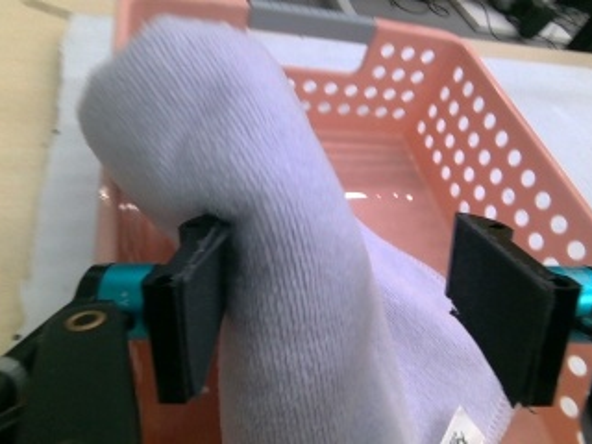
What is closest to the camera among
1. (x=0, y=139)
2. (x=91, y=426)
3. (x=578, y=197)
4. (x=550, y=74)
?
(x=91, y=426)

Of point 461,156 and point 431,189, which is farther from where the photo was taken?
point 431,189

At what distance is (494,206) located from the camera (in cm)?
23.6

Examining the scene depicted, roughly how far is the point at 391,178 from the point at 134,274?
0.778 feet

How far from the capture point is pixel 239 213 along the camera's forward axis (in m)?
0.088

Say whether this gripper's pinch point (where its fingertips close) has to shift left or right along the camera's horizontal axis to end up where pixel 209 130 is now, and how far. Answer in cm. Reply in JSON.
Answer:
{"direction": "left", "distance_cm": 3.1}

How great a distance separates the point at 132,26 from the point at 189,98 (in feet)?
0.451

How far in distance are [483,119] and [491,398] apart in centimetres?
15.9

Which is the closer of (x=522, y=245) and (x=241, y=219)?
(x=241, y=219)

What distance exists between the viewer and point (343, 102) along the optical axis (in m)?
0.287

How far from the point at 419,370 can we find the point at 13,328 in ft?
0.622

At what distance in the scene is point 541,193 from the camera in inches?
8.18

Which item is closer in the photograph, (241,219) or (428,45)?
(241,219)

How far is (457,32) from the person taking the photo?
200.8cm

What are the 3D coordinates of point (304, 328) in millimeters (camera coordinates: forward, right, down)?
(85, 2, 22)

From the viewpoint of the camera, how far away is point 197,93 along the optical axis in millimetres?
91

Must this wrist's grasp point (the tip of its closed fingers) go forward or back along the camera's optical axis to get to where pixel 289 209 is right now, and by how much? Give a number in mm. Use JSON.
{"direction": "back", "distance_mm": 27}

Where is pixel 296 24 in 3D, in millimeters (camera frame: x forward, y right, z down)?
(235, 1, -116)

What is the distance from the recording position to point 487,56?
0.479 metres

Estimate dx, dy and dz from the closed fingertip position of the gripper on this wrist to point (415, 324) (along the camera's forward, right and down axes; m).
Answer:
(0.085, 0.048, 0.044)

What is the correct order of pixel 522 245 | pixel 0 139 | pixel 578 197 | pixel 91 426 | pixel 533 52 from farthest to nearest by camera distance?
1. pixel 533 52
2. pixel 0 139
3. pixel 522 245
4. pixel 578 197
5. pixel 91 426

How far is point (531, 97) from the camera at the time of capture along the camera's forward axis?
1.391ft

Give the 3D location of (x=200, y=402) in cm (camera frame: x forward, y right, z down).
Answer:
(17.7, -4.2, 8.0)

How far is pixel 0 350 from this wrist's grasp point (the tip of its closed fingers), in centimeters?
16.4

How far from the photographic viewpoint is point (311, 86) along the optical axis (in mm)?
274

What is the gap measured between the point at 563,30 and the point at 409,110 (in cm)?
265.6

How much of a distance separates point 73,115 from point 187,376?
253 mm
